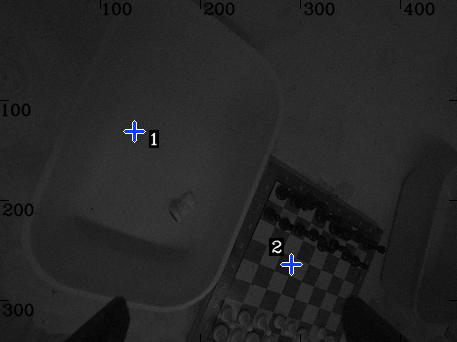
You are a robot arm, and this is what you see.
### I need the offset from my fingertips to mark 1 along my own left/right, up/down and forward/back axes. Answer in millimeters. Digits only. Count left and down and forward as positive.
107, -29, 176

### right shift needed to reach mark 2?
Yes.

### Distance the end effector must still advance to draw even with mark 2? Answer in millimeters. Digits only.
167

